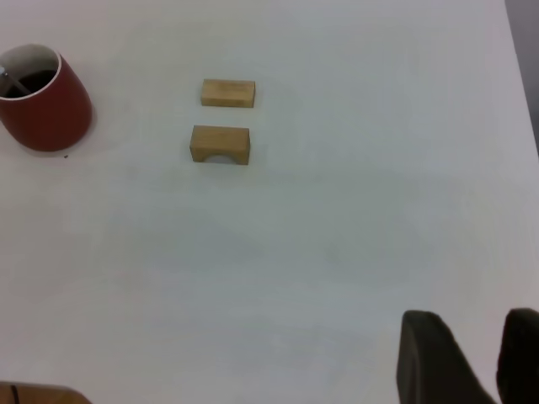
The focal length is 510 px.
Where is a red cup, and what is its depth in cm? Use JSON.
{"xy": [49, 119], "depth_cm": 53.9}
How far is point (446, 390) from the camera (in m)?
0.09
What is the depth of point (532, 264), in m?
0.51
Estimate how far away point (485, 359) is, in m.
0.47
